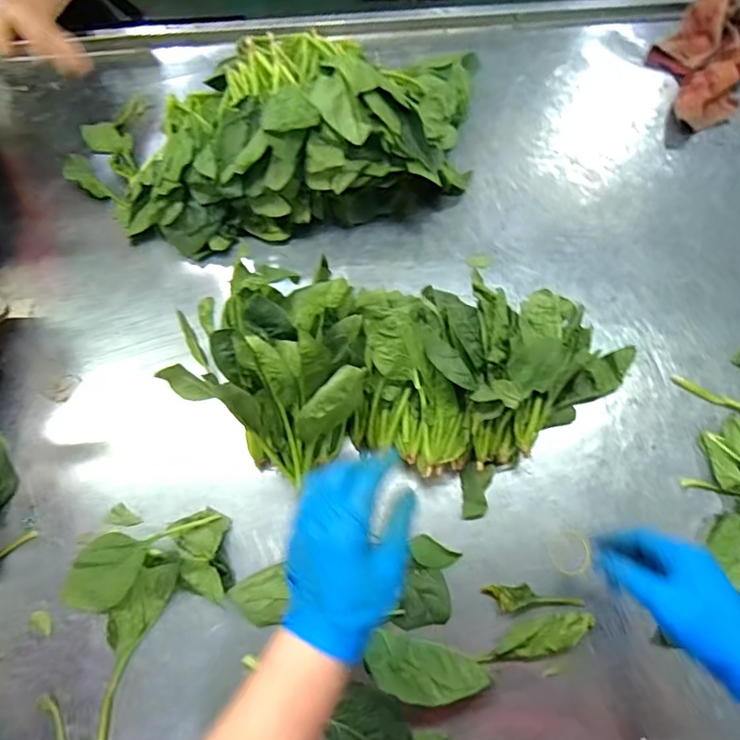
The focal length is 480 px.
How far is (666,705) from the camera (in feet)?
1.566

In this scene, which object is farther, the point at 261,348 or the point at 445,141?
the point at 445,141

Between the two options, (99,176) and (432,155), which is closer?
(432,155)

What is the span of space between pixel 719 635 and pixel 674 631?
2.8 centimetres

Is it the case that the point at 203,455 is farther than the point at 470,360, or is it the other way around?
the point at 203,455

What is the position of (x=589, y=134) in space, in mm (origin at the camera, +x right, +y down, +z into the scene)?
(338, -362, 746)

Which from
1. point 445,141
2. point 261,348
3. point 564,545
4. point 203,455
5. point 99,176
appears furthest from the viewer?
point 99,176

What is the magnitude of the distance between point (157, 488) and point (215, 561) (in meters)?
0.127

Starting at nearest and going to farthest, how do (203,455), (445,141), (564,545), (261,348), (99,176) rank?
1. (261,348)
2. (564,545)
3. (203,455)
4. (445,141)
5. (99,176)

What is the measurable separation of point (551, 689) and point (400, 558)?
256 mm

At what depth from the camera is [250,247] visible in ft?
2.246

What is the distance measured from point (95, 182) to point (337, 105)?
0.415 metres

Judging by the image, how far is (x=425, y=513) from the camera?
21.16 inches

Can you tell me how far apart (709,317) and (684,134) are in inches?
12.06

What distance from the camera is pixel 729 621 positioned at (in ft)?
1.190

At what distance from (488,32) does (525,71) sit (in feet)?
0.321

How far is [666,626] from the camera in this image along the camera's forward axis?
0.374m

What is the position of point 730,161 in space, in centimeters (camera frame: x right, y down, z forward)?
(53.4, -30.9, 71.8)

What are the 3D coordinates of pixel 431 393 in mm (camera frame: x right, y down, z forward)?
(66, 25, 519)

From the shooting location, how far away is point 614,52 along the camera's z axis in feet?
2.634

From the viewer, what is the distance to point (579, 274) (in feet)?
2.155

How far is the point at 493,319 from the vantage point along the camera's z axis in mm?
513

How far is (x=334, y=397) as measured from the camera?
16.81 inches
